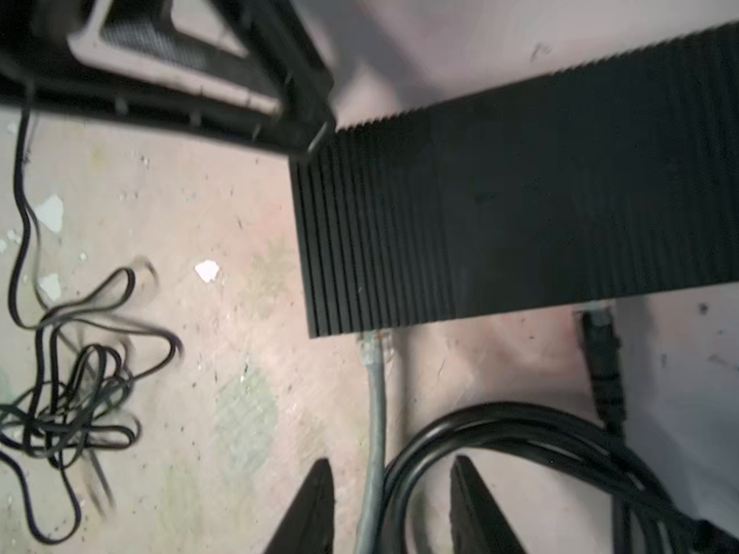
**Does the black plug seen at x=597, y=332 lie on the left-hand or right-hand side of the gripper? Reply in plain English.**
Right!

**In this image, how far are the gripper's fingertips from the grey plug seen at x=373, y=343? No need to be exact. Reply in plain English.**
The fingertips are 51 mm from the grey plug seen at x=373, y=343.

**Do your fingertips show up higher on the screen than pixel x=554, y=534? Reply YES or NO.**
YES.

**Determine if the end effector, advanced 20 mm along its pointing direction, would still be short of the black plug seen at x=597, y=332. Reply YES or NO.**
YES

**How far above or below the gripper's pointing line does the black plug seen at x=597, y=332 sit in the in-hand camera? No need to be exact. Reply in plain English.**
Go 15 mm up.

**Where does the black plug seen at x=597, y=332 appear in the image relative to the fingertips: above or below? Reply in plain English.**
In the image, the black plug seen at x=597, y=332 is above the fingertips.

